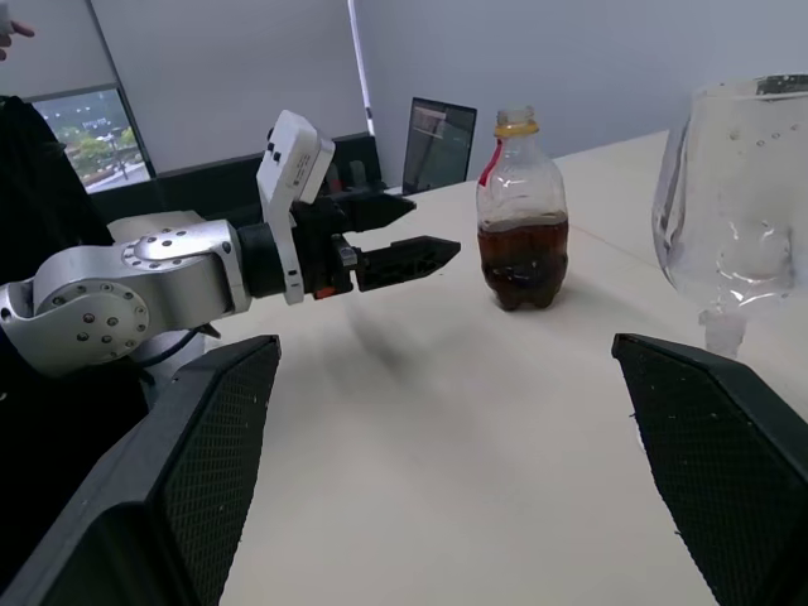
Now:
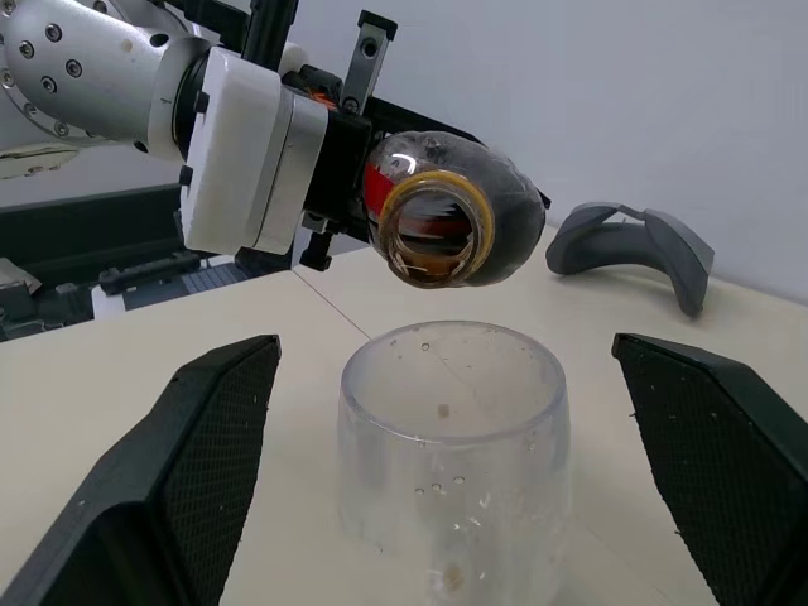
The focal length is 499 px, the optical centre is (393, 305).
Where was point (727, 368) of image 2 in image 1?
on the gripper
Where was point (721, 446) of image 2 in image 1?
on the gripper
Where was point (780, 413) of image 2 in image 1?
on the gripper
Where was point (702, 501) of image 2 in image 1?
on the gripper
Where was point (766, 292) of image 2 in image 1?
out of view
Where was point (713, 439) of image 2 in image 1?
on the gripper
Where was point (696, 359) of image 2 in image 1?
on the gripper
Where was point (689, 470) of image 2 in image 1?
on the gripper
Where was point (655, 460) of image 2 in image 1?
on the gripper
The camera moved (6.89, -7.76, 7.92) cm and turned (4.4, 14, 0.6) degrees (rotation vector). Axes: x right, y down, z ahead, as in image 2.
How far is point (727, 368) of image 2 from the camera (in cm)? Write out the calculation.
In image 1: it moves with the camera, so can't triangulate
Estimated depth ~ 7.5 cm
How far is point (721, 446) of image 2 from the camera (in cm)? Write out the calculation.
In image 1: it moves with the camera, so can't triangulate
Estimated depth ~ 7.0 cm
